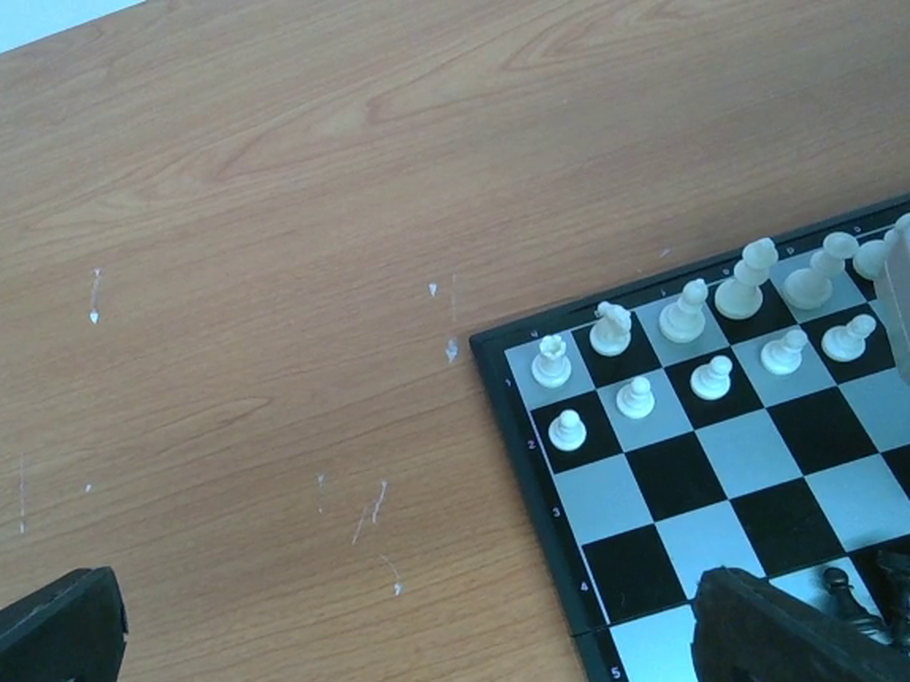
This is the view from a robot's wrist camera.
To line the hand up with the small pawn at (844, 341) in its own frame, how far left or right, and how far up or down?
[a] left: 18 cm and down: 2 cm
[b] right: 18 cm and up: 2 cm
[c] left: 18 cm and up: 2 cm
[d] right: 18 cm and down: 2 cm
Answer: d
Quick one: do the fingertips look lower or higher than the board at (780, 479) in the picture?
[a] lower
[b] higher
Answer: a
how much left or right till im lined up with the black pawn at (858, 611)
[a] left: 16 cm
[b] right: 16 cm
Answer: b
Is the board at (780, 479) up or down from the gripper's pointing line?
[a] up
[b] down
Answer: b
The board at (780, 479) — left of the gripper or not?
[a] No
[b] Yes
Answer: a
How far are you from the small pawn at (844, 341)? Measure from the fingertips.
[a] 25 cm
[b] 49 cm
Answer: a
